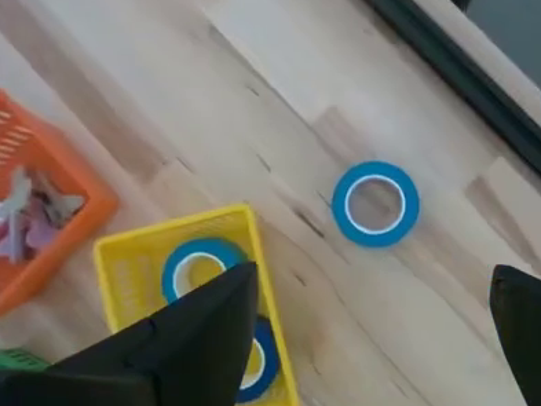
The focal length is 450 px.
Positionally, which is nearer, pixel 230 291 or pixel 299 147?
pixel 230 291

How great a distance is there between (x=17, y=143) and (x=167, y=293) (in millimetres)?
175

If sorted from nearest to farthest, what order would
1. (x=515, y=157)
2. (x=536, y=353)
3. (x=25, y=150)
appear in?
1. (x=536, y=353)
2. (x=515, y=157)
3. (x=25, y=150)

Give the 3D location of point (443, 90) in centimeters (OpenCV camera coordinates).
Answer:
(13.0, -8.5, 32.0)

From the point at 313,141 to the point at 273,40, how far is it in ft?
0.278

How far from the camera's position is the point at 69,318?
15.21 inches

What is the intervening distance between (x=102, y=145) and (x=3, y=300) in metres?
0.133

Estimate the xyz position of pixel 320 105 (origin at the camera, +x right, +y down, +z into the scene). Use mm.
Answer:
(39, -75, 341)

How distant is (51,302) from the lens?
0.390 m

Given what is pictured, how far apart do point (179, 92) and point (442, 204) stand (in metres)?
0.222

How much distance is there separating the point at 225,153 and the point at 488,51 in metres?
0.213

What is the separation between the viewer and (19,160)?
15.43 inches

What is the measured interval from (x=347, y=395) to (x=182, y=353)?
30.1cm

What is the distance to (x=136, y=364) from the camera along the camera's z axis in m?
0.064

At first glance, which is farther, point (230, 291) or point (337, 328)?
point (337, 328)

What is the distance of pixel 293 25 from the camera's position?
34.6 cm

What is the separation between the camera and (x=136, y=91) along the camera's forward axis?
375mm

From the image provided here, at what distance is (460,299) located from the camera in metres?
0.315

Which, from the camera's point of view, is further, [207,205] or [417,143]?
[207,205]

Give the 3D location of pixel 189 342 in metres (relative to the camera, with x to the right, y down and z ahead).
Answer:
(-0.012, 0.021, 0.070)

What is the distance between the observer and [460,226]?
1.035 feet

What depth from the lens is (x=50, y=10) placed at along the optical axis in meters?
0.394

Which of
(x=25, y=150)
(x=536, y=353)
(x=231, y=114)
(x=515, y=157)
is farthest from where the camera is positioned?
(x=25, y=150)
